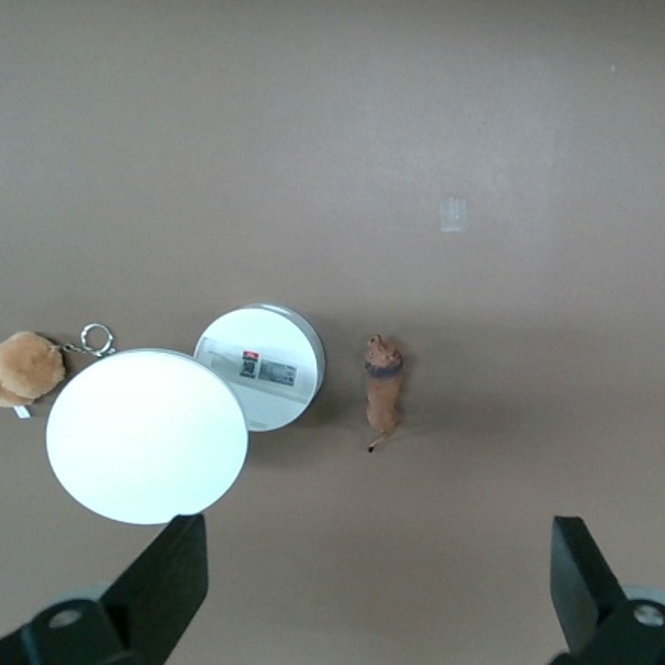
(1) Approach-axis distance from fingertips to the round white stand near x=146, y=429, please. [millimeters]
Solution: 197mm
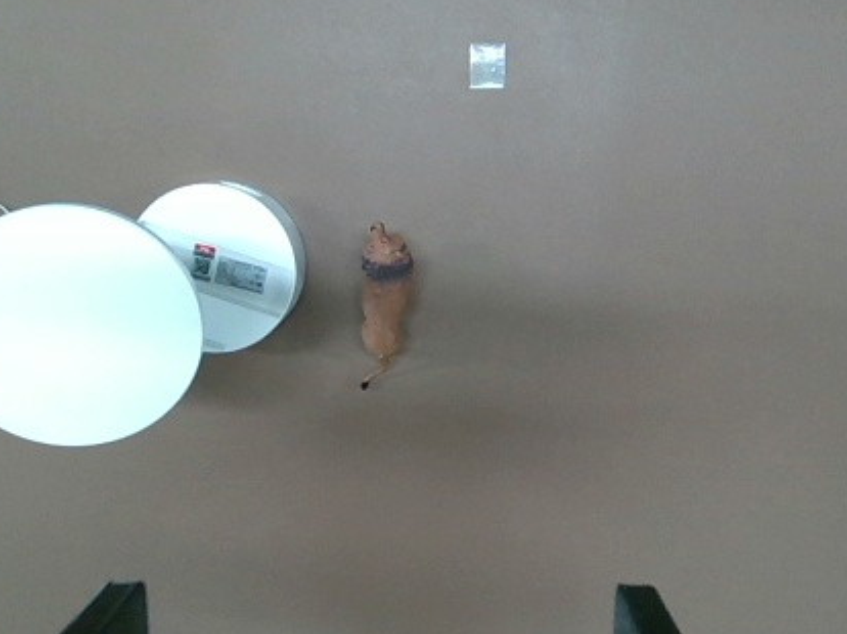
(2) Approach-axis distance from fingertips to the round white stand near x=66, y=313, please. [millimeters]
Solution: 200mm
